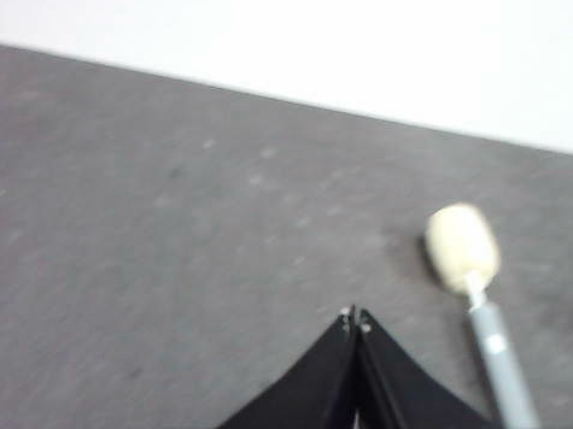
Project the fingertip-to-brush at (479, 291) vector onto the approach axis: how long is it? 26.6 centimeters
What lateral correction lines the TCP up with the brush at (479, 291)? Right: 9.7 centimeters
